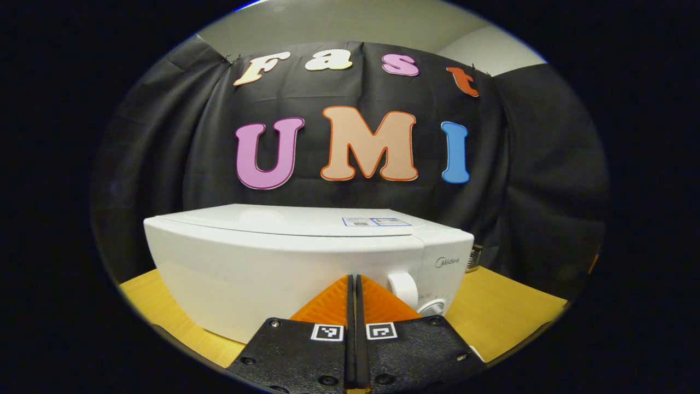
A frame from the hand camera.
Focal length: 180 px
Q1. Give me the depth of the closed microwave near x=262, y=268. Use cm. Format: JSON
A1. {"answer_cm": 12.7}

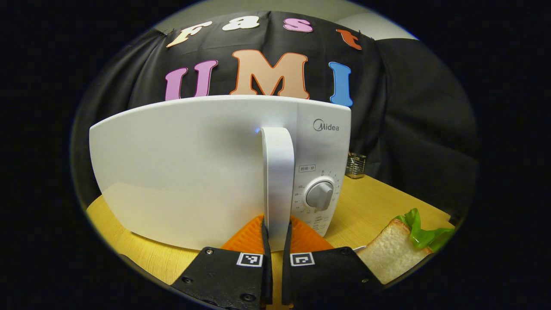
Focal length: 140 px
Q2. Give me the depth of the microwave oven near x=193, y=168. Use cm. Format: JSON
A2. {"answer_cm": 10.0}

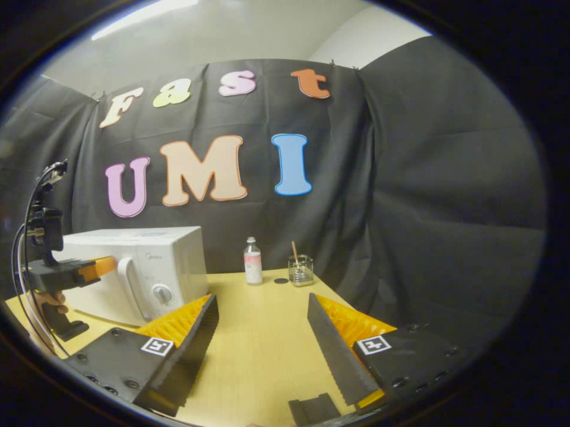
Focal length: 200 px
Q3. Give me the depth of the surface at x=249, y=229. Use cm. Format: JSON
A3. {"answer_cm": 77.8}

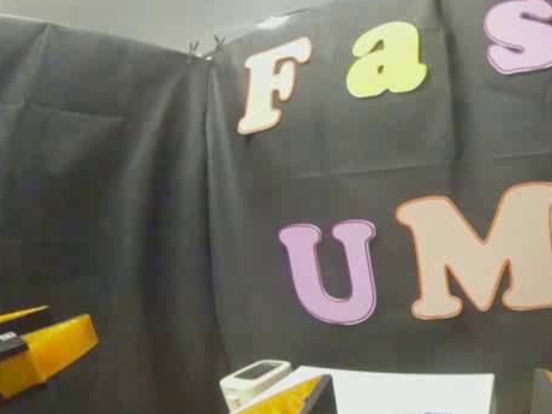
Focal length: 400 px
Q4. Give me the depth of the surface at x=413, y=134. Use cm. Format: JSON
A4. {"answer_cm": 83.2}

